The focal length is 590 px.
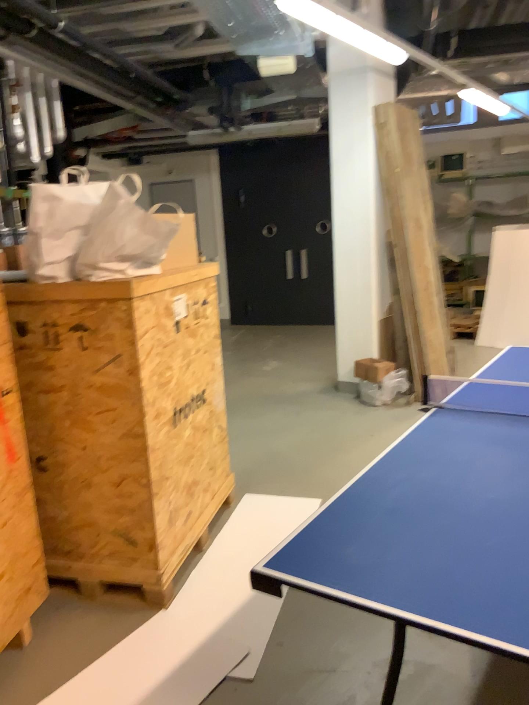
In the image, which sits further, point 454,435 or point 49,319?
point 49,319

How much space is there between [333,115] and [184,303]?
2932 millimetres

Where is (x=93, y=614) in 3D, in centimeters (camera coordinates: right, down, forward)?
(-71, 113, 246)

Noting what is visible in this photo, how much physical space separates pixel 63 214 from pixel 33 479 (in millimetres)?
1127

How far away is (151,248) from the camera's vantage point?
2.23 metres

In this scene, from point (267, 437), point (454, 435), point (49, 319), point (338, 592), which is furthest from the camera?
point (267, 437)

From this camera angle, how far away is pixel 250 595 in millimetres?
2490

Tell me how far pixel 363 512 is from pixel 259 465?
2.33 m

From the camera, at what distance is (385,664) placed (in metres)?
2.06

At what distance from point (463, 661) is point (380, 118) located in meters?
4.09

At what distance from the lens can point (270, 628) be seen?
2275mm

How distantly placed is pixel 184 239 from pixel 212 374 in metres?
0.73

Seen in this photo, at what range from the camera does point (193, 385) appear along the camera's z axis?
2.90m

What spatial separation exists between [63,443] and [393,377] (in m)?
3.17

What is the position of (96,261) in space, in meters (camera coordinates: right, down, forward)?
(-0.63, -0.31, 2.22)

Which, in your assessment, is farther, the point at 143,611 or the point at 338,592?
the point at 143,611

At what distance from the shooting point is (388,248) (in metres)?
4.93

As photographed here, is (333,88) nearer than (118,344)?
No

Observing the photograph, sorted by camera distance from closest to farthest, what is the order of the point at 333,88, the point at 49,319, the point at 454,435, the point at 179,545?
the point at 454,435 → the point at 49,319 → the point at 179,545 → the point at 333,88

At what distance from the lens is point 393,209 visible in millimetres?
4844

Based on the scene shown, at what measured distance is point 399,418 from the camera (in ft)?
15.0

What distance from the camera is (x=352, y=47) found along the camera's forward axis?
371 centimetres

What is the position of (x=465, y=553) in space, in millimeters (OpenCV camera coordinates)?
(481, 496, 1395)
